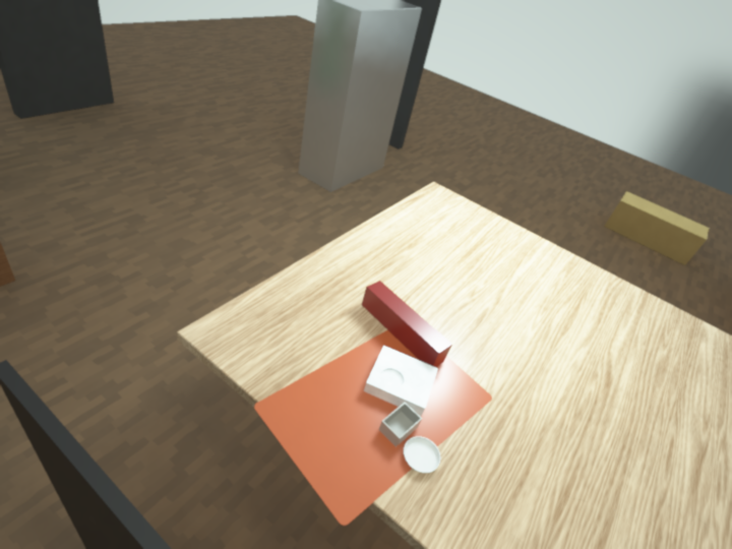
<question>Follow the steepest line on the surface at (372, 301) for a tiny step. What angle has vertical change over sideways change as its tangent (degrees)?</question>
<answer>89°</answer>
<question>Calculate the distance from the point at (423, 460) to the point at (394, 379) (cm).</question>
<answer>16.7 cm</answer>
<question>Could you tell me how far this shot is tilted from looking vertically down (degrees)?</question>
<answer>51°</answer>
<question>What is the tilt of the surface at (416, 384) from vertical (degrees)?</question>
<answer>90°</answer>
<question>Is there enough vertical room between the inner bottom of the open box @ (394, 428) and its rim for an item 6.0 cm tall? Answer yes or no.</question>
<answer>No</answer>
